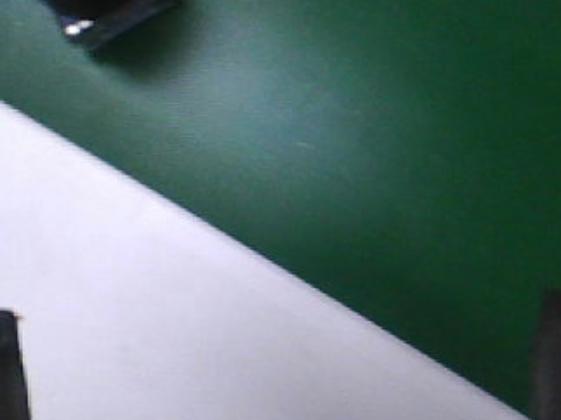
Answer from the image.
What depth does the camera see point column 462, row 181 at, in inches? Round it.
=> 11
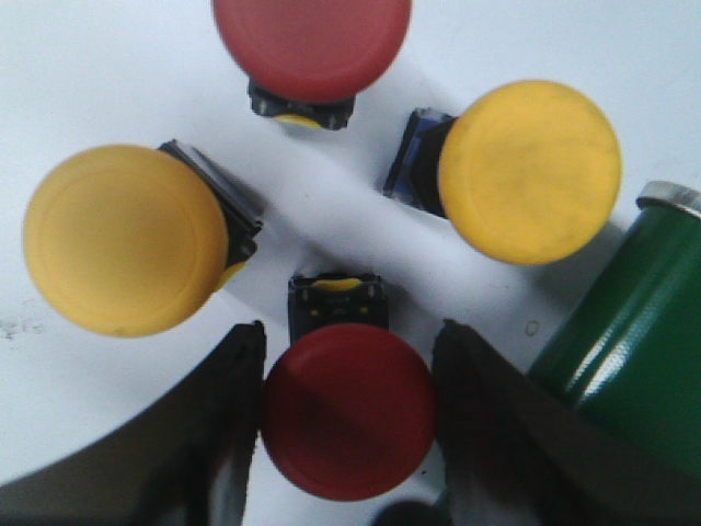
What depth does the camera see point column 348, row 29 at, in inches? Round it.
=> 4
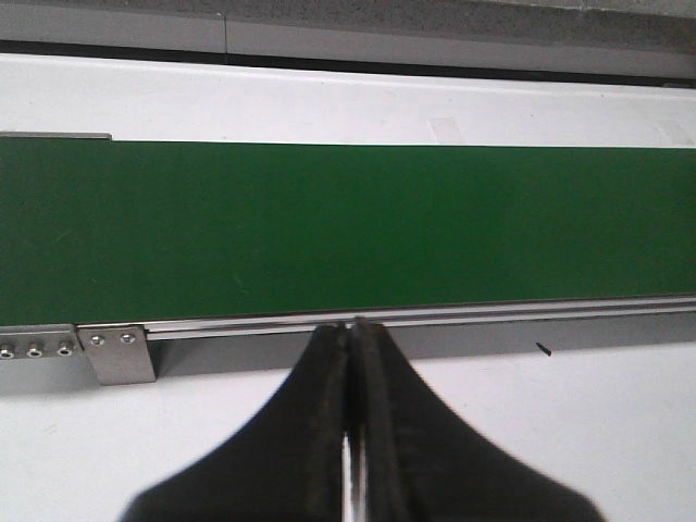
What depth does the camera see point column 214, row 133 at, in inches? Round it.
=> 20
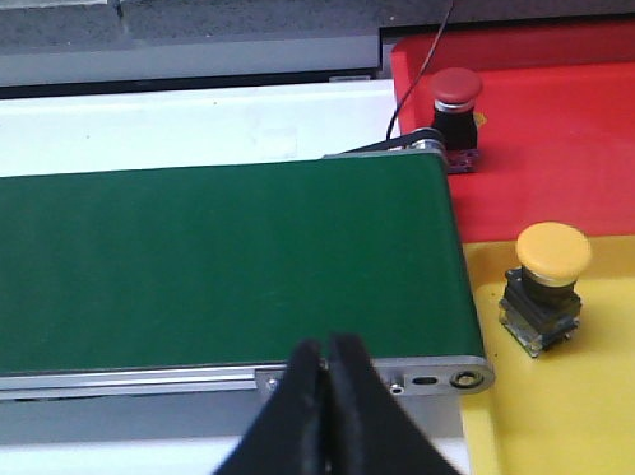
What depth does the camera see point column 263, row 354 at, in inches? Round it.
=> 12
